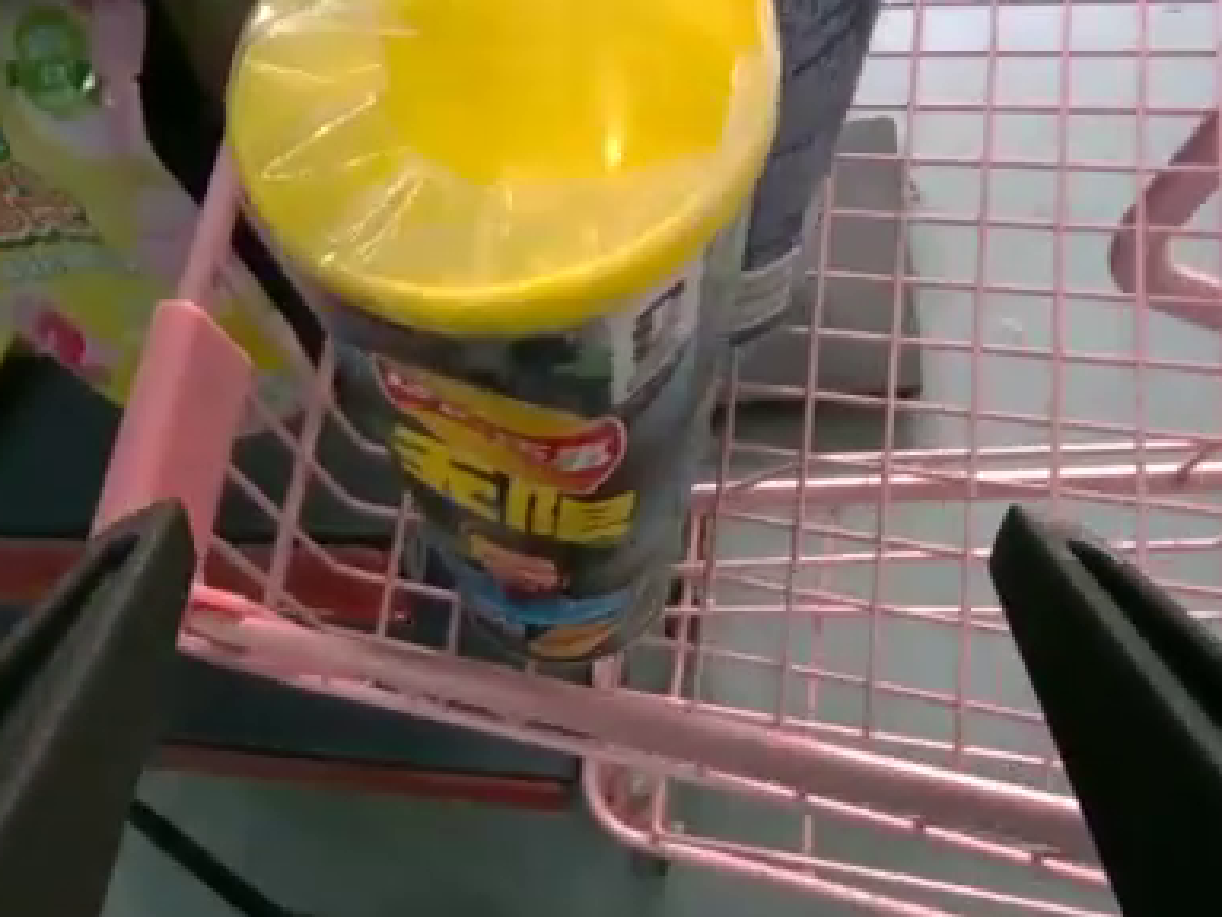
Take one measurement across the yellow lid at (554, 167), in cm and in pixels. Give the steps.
True size ~ 6.4 cm
Opposite edges: (240, 167), (758, 167)
Size in the image = 758 - 240 = 518 px
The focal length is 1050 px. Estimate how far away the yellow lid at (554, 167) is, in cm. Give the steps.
Depth = focal length * true size / size in the image = 1050 * 6.4 / 518 = 13.0 cm
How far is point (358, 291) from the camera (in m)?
0.126
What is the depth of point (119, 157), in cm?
34.1
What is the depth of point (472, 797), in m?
0.858
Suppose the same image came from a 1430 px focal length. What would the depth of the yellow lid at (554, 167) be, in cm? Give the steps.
Depth = focal length * true size / size in the image = 1430 * 6.4 / 518 = 17.7 cm
